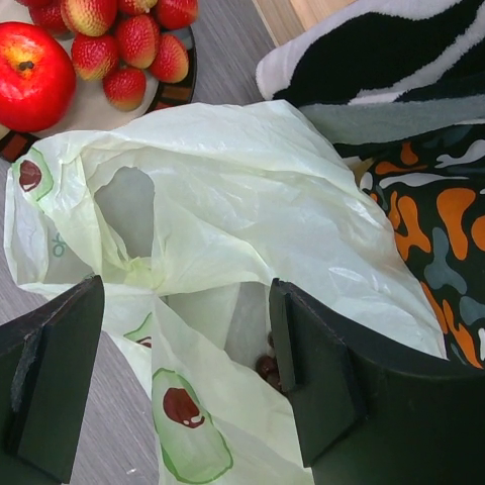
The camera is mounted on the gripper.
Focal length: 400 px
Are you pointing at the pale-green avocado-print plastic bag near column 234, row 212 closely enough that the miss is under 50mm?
no

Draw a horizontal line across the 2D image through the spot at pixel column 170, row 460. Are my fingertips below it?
no

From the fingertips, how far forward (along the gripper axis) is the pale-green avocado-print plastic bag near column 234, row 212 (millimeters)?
123

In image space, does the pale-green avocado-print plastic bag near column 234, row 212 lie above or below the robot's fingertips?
above

